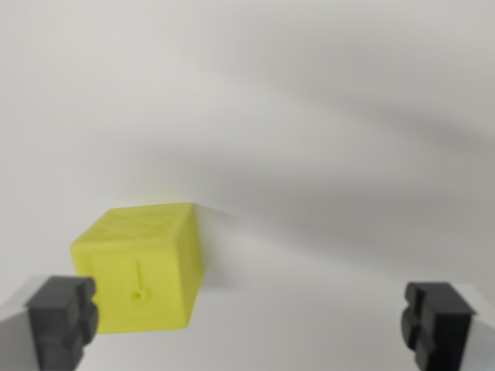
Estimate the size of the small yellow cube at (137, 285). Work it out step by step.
Physical span ≈ 7.3 cm
Endpoints: (131, 207), (141, 330)
Apparent span = √((141 - 131)² + (330 - 207)²) = 123 px
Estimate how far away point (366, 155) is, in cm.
24.1
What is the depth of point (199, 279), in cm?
25.3
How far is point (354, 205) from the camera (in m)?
0.25
